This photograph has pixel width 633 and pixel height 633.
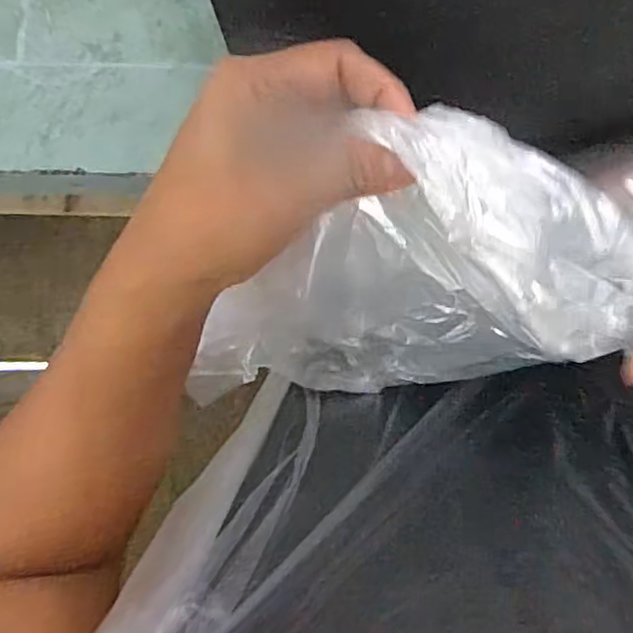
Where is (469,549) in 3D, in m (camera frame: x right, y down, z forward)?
(0.068, 0.099, 0.256)

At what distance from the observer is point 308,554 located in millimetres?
261

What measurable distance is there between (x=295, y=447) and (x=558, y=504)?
0.444ft

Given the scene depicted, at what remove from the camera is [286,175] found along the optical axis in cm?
20.9

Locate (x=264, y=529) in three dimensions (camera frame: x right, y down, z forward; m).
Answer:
(-0.017, 0.089, 0.275)

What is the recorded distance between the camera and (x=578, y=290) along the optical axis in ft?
0.677

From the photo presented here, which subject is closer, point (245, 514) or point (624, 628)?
point (624, 628)

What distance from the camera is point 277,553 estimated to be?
26.1 cm

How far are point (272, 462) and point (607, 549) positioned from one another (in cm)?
16.3

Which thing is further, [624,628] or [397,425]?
[397,425]

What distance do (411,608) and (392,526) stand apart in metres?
0.041

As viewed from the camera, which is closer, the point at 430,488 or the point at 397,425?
the point at 430,488

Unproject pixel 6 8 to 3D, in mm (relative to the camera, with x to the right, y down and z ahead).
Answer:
(-173, -184, 414)

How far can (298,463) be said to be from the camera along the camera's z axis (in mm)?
317

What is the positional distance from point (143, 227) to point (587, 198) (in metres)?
0.158

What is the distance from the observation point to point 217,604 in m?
0.237

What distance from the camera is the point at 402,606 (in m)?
0.237

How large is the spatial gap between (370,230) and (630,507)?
7.05 inches

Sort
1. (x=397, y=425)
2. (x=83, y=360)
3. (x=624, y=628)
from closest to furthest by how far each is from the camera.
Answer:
(x=624, y=628)
(x=83, y=360)
(x=397, y=425)

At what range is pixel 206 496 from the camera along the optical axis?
0.299 m

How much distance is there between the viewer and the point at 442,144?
19.1cm

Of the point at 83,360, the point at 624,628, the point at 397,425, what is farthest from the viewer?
the point at 397,425

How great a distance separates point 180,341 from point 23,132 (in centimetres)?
20.7
